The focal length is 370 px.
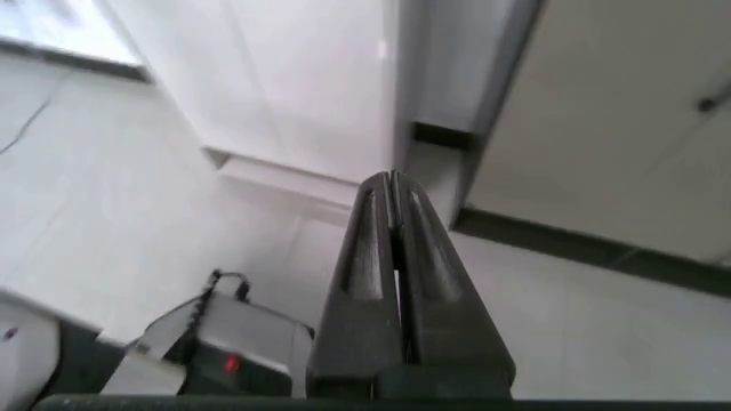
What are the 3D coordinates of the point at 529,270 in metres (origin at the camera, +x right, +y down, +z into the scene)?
(0.417, 0.165, 0.928)

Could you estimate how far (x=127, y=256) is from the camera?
97.7 cm

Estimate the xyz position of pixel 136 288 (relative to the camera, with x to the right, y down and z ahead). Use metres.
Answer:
(-0.578, 0.215, 0.949)

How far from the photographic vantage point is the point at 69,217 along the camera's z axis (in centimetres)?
101.9

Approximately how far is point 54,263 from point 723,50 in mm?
1419

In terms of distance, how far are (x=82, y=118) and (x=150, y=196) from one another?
0.381 m

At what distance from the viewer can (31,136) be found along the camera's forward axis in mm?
1120

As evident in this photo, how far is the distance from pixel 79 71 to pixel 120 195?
20.24 inches

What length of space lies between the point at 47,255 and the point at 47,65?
67.1 centimetres

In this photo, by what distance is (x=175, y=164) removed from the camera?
1062mm

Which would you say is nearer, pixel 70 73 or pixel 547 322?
pixel 547 322

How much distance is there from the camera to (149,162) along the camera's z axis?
1.067 m

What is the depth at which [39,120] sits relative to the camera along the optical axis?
1143mm

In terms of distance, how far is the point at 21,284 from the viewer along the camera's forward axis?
965 mm

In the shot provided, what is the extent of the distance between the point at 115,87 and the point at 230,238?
0.664 m

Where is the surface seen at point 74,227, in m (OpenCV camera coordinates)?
(-0.783, 0.064, 1.009)

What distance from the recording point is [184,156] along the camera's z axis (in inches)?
42.01

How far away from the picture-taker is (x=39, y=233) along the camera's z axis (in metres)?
1.009

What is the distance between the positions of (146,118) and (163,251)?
43.6 centimetres
